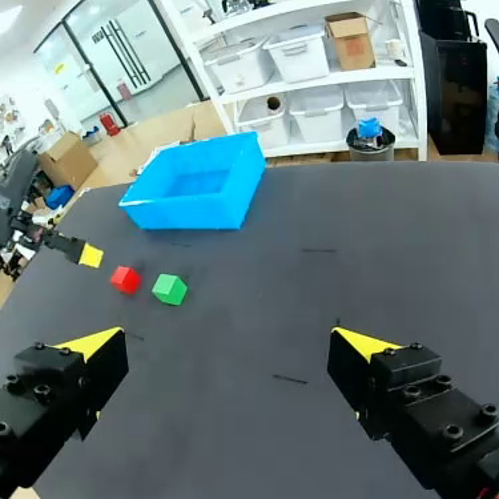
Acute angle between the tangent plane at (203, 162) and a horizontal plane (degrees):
83
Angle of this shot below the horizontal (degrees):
46
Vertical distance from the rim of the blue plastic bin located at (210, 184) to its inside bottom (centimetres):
6.9
